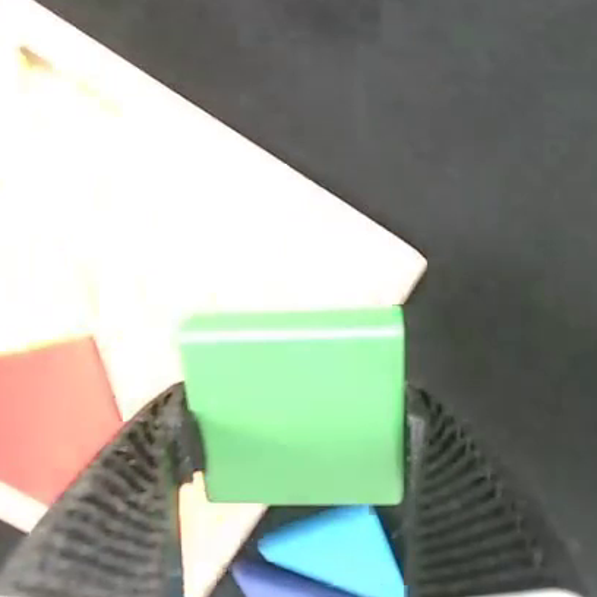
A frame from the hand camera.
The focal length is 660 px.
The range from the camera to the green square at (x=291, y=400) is 5 inches.
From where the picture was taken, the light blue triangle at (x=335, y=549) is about 7 inches away.
